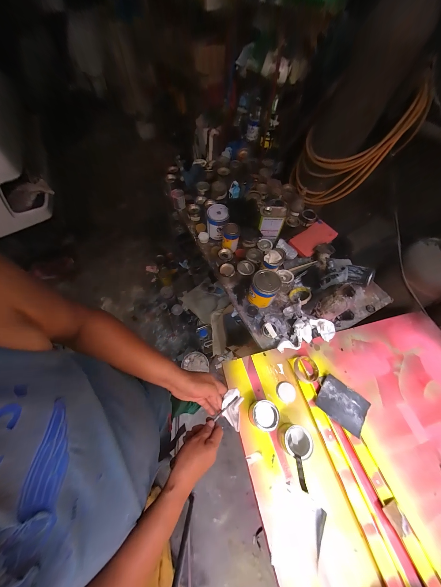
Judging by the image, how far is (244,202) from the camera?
83.6 cm

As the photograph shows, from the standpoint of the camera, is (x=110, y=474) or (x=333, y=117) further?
(x=333, y=117)

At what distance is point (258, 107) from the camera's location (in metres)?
1.190

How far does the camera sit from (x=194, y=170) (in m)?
1.119

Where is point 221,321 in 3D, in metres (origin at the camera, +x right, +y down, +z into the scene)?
(0.005, 0.166, 1.141)

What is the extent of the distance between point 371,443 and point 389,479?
0.254ft

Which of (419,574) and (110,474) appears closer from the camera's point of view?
(110,474)

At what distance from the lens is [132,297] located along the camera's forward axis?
1.634m

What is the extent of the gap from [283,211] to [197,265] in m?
0.910

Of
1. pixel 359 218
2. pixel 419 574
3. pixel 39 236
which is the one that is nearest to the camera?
pixel 419 574

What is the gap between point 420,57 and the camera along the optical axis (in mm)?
643

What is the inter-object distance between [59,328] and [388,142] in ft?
4.133

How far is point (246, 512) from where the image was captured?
3.314ft

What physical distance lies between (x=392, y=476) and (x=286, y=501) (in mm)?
298

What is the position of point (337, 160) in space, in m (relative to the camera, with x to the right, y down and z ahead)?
(0.561, -0.637, 0.921)

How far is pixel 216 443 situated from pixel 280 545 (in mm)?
312

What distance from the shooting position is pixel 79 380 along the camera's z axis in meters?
0.239

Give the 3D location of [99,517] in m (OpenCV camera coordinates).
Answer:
(-0.146, 0.272, 0.233)

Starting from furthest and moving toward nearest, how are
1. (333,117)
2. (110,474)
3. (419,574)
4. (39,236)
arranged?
1. (39,236)
2. (333,117)
3. (419,574)
4. (110,474)

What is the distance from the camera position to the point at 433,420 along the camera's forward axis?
1.926 ft

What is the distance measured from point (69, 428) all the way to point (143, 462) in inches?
6.36

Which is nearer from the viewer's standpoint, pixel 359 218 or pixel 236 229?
pixel 236 229

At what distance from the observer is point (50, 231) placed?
122.9 cm
